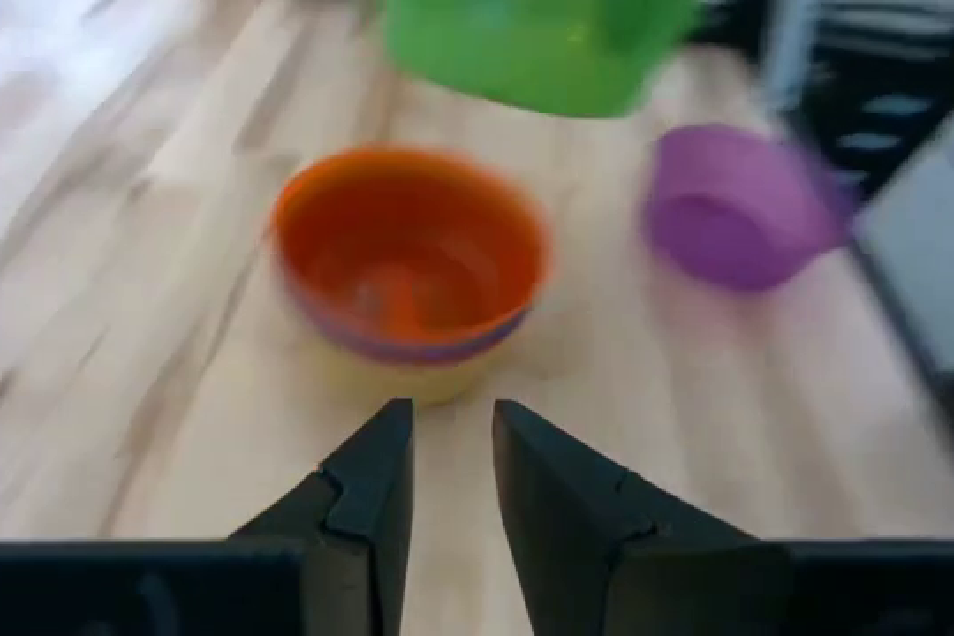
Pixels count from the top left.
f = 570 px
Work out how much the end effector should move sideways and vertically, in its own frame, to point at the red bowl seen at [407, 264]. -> Move 0.3 inches left and 0.8 inches down.
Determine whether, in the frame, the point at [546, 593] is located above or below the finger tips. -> The point at [546, 593] appears below the finger tips in the frame.
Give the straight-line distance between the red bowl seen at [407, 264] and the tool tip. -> Close to 8.4 inches.
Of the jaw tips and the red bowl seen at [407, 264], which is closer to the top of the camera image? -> The red bowl seen at [407, 264] is nearer the top of the camera image than the jaw tips.
